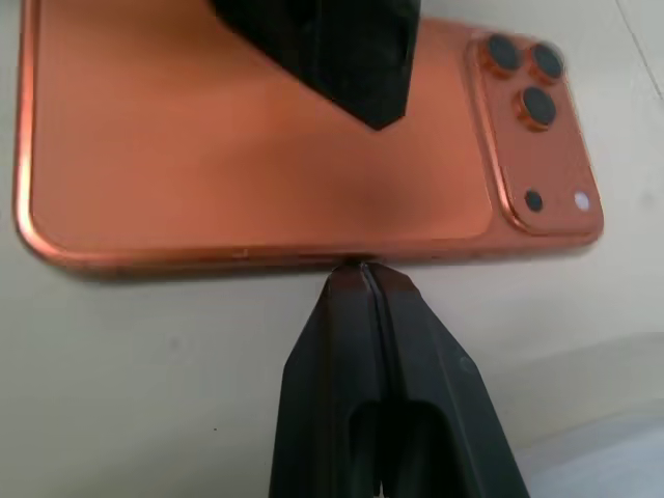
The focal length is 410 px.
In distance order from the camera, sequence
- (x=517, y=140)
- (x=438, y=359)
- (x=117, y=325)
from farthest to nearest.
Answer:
(x=517, y=140), (x=117, y=325), (x=438, y=359)

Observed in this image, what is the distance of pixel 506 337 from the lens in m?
0.115

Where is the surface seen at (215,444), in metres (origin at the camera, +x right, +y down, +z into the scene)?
(-0.024, 0.042, 0.086)

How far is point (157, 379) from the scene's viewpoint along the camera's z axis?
8.7cm

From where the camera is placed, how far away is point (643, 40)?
19.3 cm

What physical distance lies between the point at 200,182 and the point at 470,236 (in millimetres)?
67

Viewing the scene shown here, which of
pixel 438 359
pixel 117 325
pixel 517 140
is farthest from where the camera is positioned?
pixel 517 140

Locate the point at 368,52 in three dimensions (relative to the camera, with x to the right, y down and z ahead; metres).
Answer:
(0.006, -0.030, 0.062)

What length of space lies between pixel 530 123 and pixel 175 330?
0.114m

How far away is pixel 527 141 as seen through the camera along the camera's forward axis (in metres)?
0.122

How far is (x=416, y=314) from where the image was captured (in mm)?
69

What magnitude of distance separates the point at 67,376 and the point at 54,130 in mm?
50

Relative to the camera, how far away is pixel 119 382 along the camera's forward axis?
3.35 inches

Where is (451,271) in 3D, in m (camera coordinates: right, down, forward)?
(0.034, 0.006, 0.112)

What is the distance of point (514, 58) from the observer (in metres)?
0.125

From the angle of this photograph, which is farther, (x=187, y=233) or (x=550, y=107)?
(x=550, y=107)

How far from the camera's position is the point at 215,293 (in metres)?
0.092

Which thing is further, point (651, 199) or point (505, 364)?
point (651, 199)

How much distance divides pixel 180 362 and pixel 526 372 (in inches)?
3.61

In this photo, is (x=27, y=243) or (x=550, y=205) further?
(x=550, y=205)

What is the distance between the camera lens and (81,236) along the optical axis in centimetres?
7.7

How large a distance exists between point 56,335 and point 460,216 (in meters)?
0.096

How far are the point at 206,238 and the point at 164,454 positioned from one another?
0.046 metres
